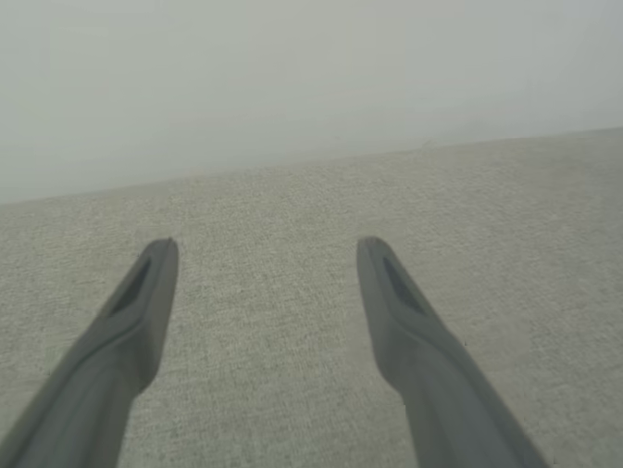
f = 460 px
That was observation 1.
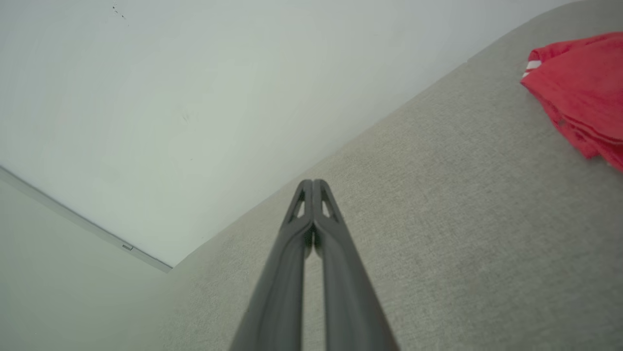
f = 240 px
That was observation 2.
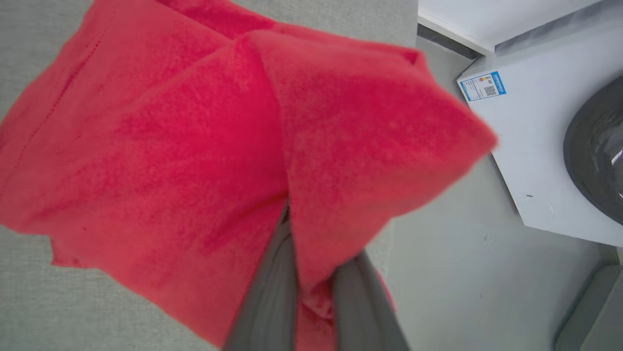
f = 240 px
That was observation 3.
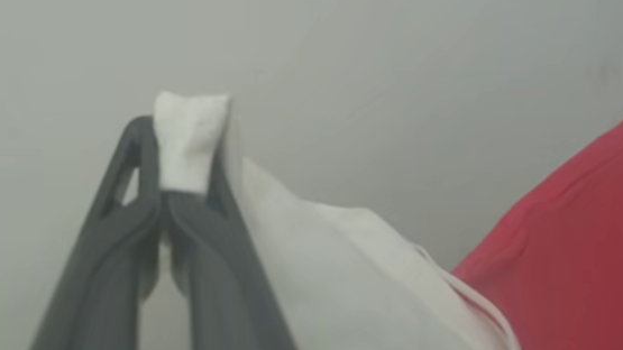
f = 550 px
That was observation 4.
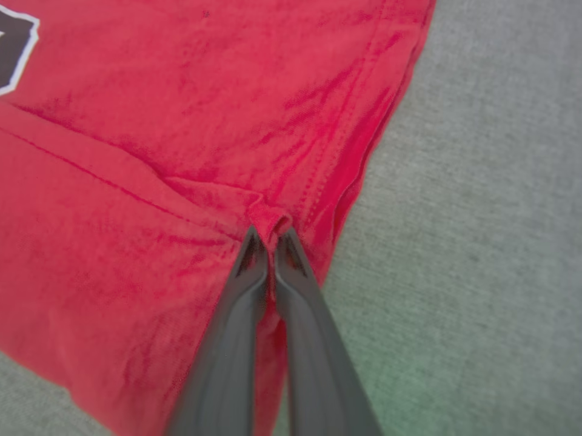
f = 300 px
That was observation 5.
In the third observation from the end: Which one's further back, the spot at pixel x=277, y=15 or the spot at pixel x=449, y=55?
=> the spot at pixel x=449, y=55
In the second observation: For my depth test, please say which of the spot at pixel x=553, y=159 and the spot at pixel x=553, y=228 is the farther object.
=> the spot at pixel x=553, y=159
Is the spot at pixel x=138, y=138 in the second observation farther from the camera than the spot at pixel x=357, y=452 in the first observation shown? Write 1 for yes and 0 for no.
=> 1
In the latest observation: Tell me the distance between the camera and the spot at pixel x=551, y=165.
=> 4.5 in
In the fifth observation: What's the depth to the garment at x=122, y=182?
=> 3.9 in
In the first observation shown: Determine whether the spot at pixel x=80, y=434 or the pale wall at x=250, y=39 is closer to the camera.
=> the spot at pixel x=80, y=434
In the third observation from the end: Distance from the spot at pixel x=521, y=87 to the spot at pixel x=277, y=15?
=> 25.2 in
